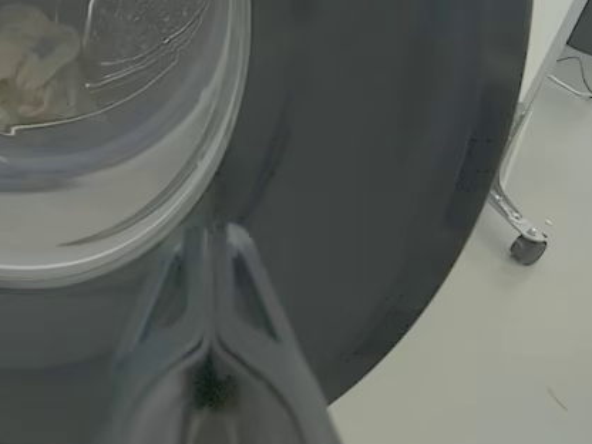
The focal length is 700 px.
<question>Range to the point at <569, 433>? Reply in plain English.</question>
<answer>In this image, the depth of the point at <569, 433> is roughly 0.938 m.</answer>
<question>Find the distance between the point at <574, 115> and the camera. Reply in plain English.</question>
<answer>Along the camera's viewing axis, the point at <574, 115> is 2.239 m out.</answer>
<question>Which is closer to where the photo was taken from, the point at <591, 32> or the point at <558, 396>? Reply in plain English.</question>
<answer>Of the point at <591, 32> and the point at <558, 396>, nearest the camera position is the point at <558, 396>.</answer>
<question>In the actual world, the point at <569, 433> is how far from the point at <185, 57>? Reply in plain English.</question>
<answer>The estimated distance from the point at <185, 57> to the point at <569, 433> is 0.757 m.</answer>
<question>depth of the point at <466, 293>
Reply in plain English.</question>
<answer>The camera is separated from the point at <466, 293> by 1.137 m.</answer>
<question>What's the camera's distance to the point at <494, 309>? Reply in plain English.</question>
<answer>Along the camera's viewing axis, the point at <494, 309> is 1.122 m out.</answer>
